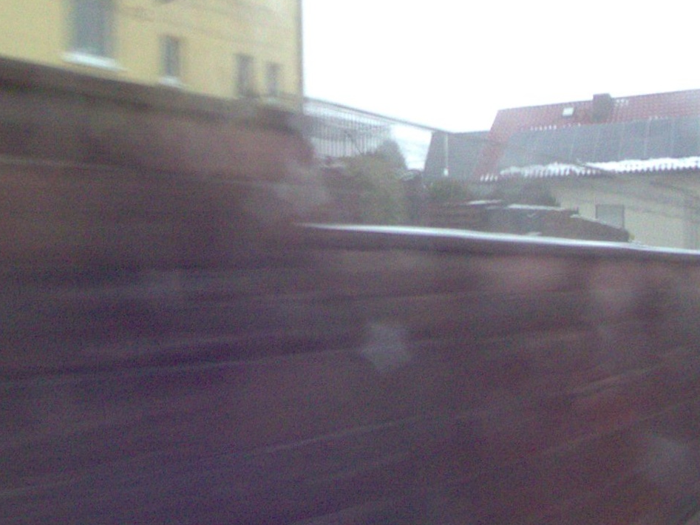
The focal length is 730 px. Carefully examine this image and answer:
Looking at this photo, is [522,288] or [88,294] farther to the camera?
[522,288]

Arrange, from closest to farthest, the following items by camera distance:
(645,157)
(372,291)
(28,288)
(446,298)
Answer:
(28,288) < (372,291) < (446,298) < (645,157)

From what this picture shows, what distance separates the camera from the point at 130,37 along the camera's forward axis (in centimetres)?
220

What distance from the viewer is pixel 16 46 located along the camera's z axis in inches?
72.2

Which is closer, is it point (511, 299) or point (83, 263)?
point (83, 263)

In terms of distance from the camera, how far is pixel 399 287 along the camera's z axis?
254cm

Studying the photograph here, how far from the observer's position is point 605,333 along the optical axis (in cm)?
359

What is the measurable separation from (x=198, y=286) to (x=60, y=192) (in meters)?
0.42

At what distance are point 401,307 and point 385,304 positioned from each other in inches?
3.0

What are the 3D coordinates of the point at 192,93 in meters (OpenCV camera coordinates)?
(-0.41, -0.42, 1.88)

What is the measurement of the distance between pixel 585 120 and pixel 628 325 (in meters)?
35.7

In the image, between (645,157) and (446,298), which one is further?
(645,157)

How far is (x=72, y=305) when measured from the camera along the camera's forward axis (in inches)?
66.3

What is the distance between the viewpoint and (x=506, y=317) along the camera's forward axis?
2.95 m

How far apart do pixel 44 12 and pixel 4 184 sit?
62cm

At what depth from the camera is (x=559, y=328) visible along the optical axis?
327 cm

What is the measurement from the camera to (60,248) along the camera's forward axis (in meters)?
1.68

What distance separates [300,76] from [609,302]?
1.97 m

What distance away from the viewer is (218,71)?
2.16m

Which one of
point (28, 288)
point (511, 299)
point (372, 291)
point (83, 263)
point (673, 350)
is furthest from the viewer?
point (673, 350)

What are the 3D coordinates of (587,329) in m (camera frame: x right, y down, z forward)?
(1.08, 0.30, 3.47)

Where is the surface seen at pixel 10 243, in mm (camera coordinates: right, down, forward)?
(-765, -41, 1596)

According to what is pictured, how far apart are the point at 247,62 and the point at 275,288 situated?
691 mm
